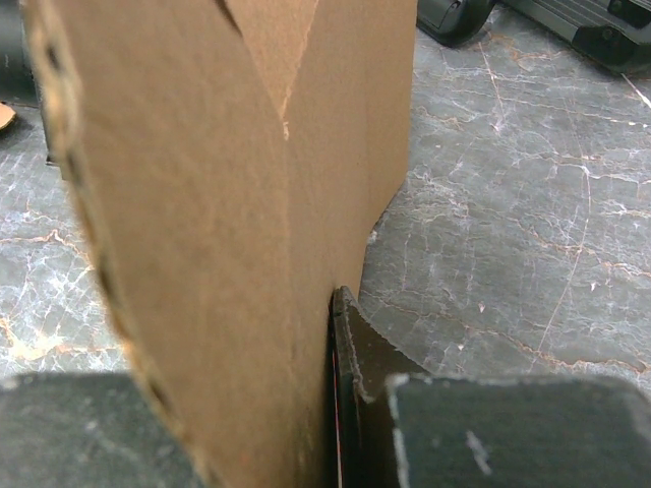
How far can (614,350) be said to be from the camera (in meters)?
0.21

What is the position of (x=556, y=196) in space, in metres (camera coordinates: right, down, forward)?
(0.133, -0.027, 0.249)

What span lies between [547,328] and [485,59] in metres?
0.19

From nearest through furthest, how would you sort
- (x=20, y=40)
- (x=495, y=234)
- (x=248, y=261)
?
(x=248, y=261) < (x=20, y=40) < (x=495, y=234)

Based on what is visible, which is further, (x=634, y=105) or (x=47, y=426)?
(x=634, y=105)

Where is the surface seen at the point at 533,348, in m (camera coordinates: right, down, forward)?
(0.103, 0.052, 0.216)

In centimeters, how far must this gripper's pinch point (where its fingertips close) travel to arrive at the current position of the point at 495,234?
13.8

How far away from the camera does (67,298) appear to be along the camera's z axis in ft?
0.93

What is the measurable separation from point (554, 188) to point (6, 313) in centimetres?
35.3

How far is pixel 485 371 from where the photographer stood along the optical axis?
0.21m

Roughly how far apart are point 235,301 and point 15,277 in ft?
1.03

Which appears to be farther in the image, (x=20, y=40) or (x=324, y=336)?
(x=20, y=40)

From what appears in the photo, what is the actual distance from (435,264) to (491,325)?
0.04 metres

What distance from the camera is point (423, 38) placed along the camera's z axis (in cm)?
32.7

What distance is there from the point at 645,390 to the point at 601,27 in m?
0.20

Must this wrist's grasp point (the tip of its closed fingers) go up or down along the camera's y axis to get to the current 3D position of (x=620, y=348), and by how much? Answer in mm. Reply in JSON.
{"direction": "down", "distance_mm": 33}

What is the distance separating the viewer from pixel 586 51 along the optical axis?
0.894ft

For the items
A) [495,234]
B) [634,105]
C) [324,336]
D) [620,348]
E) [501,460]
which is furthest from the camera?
[634,105]

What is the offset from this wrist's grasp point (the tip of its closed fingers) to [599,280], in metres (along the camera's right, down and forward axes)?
(0.141, 0.001, 0.074)

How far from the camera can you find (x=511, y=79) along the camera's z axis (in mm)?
294

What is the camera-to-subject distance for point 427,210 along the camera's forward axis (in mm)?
262

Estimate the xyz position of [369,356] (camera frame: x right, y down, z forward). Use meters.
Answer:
(0.009, 0.022, 0.086)

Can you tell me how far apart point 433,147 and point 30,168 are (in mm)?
311

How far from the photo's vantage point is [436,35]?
31.5cm

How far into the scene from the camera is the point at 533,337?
218mm

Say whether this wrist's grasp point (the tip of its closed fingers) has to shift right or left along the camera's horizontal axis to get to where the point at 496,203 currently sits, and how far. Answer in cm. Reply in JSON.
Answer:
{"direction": "right", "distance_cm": 9.9}

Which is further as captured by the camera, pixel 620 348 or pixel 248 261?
pixel 620 348
